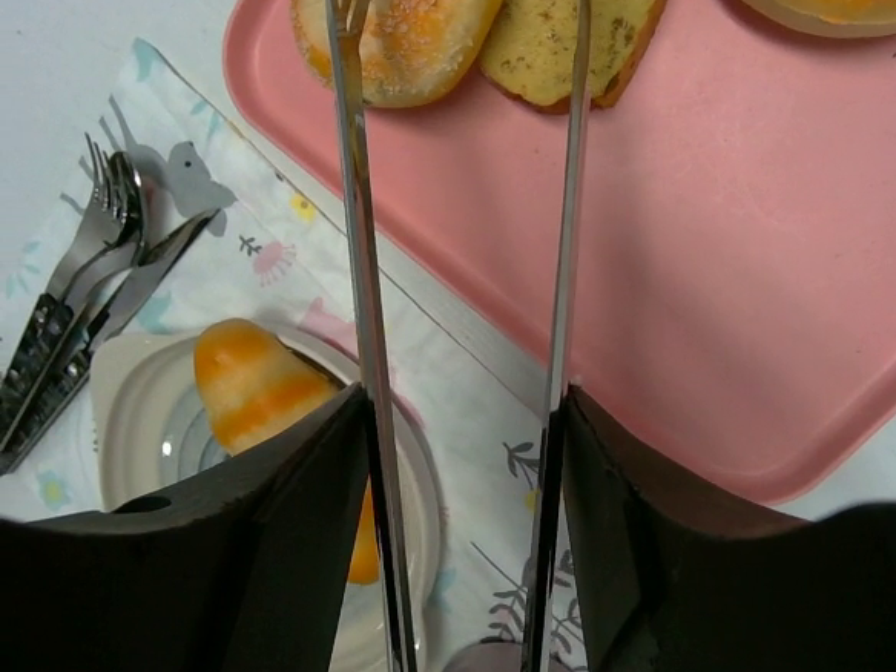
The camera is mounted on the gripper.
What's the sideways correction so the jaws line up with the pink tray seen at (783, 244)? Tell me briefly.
Looks like 0.114m right.
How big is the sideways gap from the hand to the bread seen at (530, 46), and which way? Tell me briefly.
Maybe 0.019m right.
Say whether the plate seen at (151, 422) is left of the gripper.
yes
